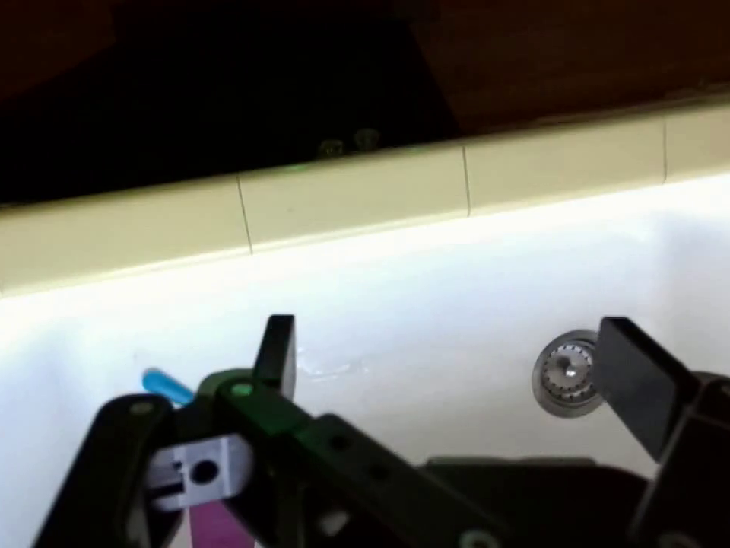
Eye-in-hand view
For the cup at column 219, row 525 and pixel column 180, row 211, which is farther from the camera?
cup at column 219, row 525

does pixel column 5, row 290 sit further than 60 centimeters away from the lens
No

Is pixel column 693, row 227 less than 50 centimeters out from the lens?
No

Which of these two is further from the camera: pixel column 585, row 148, pixel column 28, row 243?
pixel column 585, row 148

Camera-to-pixel column 303, row 301 range in centimetres?
57.6

From this vantage point, how far off is pixel column 381, row 213 in centimetres?
38.3

The cup at column 219, row 525 to pixel column 28, row 243, how far in centimetres?
33.8

